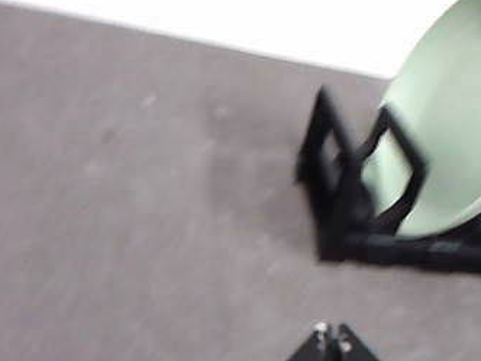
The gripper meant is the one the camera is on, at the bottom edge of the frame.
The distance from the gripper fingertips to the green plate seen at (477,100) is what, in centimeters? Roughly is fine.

Roughly 39 cm.

